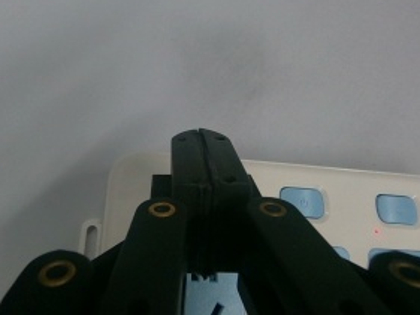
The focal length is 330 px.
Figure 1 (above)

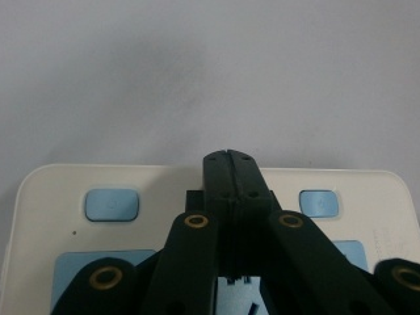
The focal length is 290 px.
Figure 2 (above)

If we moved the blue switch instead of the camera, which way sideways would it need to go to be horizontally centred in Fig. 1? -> left
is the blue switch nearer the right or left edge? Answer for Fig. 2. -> left
